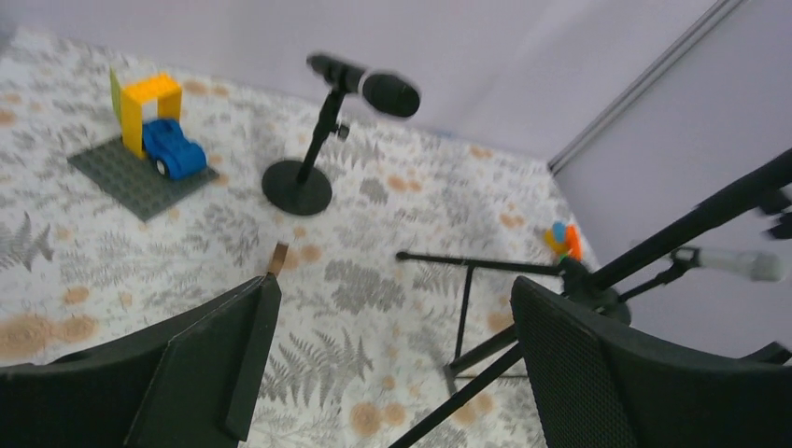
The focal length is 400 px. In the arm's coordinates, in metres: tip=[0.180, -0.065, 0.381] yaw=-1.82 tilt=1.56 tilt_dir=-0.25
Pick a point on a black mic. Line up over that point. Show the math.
Black mic: at (386, 91)
Where the gripper would land: below the picture
Error right in the picture ≈ 0.033 m
Error up in the picture ≈ 0.287 m
Picture right, in the arm's axes = (cos(yaw), sin(yaw)) = (cos(-1.82), sin(-1.82)) = (-0.247, -0.969)
Picture up, in the arm's axes = (-sin(yaw), cos(yaw)) = (0.969, -0.247)
Move = error right × picture right + error up × picture up = 0.033 × (-0.247, -0.969) + 0.287 × (0.969, -0.247) = (0.270, -0.103) m
Goal = tip + move = (0.180, -0.065) + (0.270, -0.103) = (0.450, -0.168) m
Length of the move = √(0.270² + (-0.103)²) = 0.289 m
Already lined up (within 0.02 m)? 0.289 ≥ 0.02, so no
